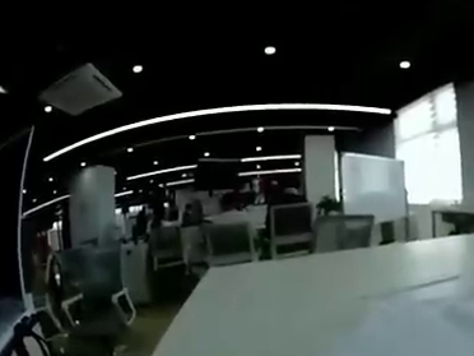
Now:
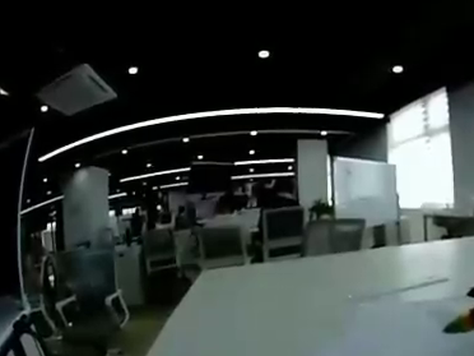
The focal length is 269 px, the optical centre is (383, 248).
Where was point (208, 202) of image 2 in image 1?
[215, 199]
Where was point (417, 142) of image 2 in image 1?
[425, 138]
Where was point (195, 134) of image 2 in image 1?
[201, 131]
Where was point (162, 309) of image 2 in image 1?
[169, 306]
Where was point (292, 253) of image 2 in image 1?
[300, 250]
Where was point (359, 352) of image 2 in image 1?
[371, 353]
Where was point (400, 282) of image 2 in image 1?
[410, 280]
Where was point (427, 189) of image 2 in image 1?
[435, 185]
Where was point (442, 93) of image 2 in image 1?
[450, 89]
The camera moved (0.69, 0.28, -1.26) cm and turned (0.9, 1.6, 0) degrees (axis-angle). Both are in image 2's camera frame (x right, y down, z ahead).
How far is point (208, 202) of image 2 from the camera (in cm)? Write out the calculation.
In image 1: (215, 199)
Lens distortion: too large to triangulate
Estimated depth: about 250.7 cm
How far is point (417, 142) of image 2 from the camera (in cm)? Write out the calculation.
In image 1: (425, 138)
Lens distortion: too large to triangulate
Estimated depth: about 414.3 cm
